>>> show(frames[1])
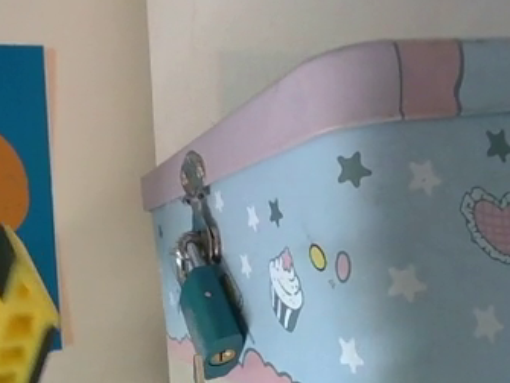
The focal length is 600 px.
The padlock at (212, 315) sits 166 mm from the camera.
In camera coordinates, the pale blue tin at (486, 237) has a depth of 115 mm.
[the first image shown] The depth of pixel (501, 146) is 118 mm.
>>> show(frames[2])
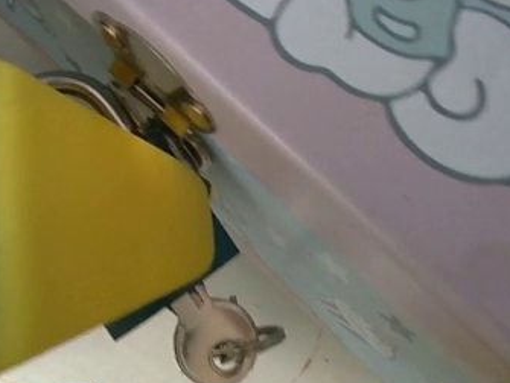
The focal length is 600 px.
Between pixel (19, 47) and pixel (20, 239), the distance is 134 mm.
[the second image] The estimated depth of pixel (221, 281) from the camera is 171 mm.
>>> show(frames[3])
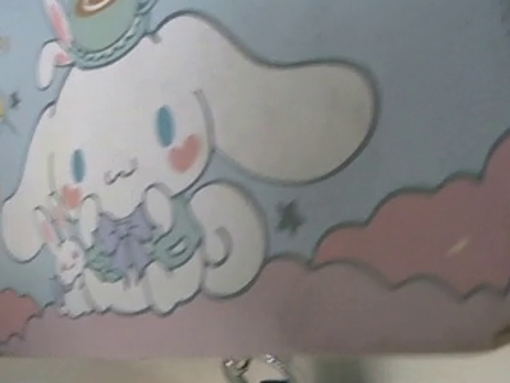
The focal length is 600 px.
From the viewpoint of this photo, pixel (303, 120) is 96 mm away.
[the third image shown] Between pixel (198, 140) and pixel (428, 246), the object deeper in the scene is pixel (198, 140).
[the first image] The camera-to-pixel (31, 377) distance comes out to 199 mm.
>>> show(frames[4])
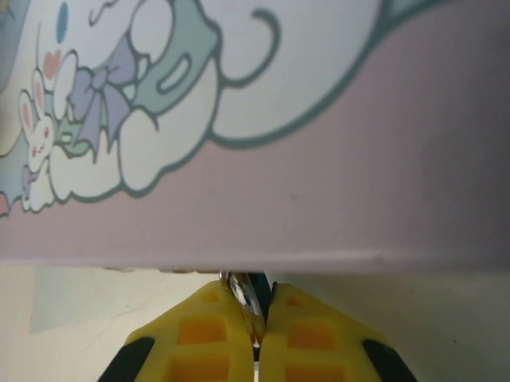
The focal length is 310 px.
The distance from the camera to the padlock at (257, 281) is 85 mm.
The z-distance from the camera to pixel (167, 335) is 65 mm.
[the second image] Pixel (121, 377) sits 170 mm from the camera.
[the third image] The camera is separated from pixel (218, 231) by 108 mm.
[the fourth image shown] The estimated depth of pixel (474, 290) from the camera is 76 mm.
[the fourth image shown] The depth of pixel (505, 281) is 72 mm.
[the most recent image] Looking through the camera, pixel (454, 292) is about 78 mm away.
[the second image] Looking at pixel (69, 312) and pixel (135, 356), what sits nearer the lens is pixel (69, 312).
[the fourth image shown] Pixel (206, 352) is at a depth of 60 mm.
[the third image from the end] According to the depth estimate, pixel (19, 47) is 177 mm from the camera.
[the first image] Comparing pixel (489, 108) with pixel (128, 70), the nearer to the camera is pixel (489, 108).
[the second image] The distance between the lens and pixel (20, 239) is 61 mm.
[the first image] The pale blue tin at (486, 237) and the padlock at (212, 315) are 80 mm apart.
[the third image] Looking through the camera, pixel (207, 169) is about 110 mm away.
